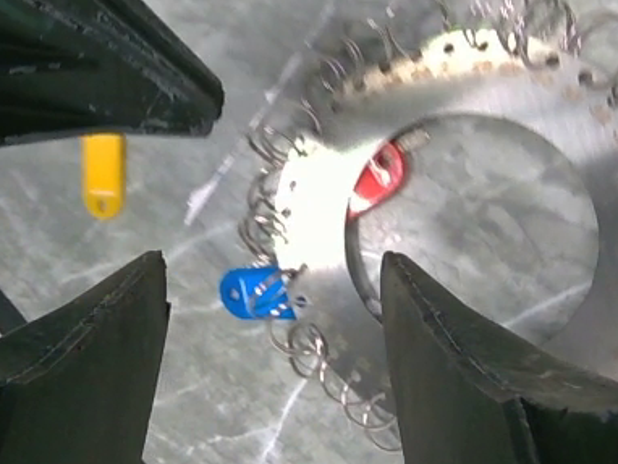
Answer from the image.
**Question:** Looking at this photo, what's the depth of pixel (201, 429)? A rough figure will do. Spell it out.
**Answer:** twenty-eight centimetres

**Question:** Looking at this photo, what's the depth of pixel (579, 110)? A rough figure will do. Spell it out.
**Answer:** twenty centimetres

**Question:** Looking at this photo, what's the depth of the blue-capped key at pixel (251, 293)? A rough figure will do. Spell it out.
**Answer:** twenty-six centimetres

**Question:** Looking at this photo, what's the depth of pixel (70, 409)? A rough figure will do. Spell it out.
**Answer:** nine centimetres

